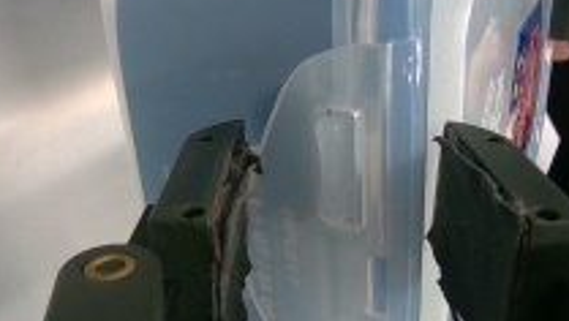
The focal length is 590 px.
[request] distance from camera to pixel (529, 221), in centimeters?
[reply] 7.3
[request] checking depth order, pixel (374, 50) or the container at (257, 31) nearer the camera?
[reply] pixel (374, 50)
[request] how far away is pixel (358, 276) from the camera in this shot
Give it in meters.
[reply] 0.112
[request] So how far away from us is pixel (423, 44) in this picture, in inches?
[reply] 3.8
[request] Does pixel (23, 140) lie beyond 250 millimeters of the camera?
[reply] No.
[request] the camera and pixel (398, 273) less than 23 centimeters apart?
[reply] Yes.
